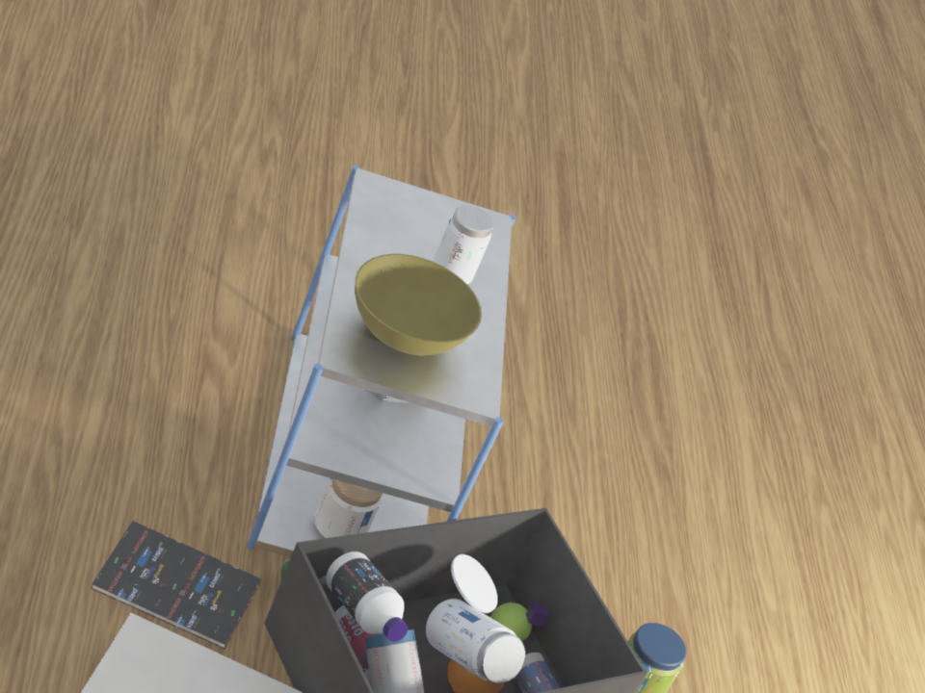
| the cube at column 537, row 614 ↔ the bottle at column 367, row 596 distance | 1.0 ft |
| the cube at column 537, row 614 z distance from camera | 8.2 ft |
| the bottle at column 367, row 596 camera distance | 7.5 ft |
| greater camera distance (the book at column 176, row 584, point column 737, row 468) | point column 737, row 468 |
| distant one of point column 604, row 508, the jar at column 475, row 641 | point column 604, row 508 |
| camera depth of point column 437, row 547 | 8.1 ft |
